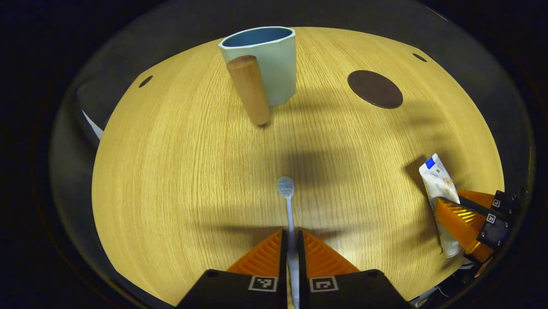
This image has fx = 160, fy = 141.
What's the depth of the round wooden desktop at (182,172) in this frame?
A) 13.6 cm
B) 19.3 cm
B
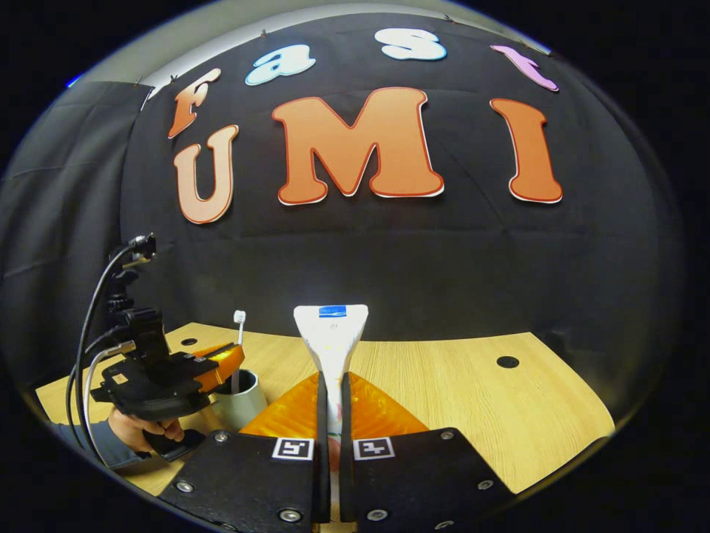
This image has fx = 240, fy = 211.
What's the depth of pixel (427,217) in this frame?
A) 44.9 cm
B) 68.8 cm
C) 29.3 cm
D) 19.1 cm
A
